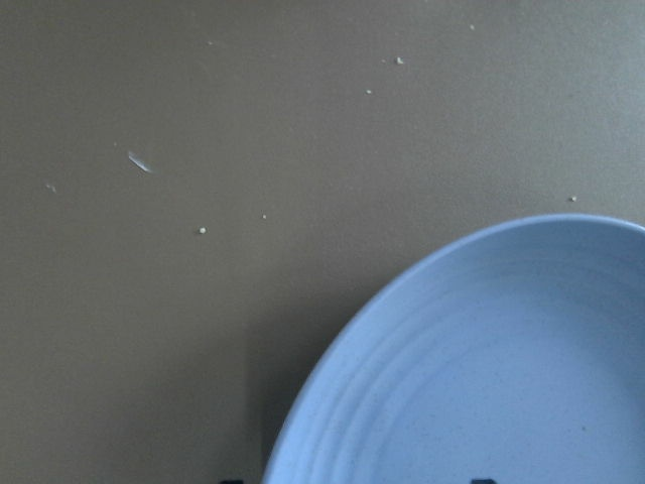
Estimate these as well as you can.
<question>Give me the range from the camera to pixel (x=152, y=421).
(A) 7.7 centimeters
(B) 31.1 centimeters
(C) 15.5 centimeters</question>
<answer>(C)</answer>
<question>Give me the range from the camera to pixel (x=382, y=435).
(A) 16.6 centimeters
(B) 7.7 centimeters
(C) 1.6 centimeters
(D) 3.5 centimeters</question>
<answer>(A)</answer>
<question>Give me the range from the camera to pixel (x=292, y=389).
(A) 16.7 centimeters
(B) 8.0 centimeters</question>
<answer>(A)</answer>
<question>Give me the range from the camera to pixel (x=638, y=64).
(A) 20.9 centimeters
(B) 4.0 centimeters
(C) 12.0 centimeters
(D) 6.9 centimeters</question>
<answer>(A)</answer>
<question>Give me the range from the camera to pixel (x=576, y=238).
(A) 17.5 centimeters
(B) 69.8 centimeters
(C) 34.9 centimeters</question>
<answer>(A)</answer>
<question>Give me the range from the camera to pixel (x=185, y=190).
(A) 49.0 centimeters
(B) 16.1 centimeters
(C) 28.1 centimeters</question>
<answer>(B)</answer>
